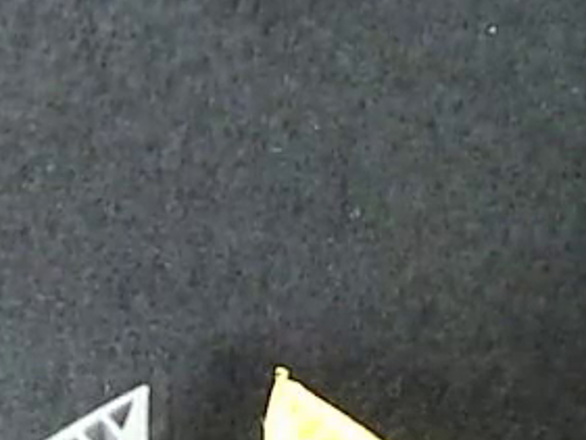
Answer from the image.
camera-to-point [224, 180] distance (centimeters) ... 13.5
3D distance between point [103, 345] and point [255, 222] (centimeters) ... 2.9
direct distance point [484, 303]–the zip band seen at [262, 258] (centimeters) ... Not in the image.
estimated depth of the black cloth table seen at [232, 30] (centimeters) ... 13.9
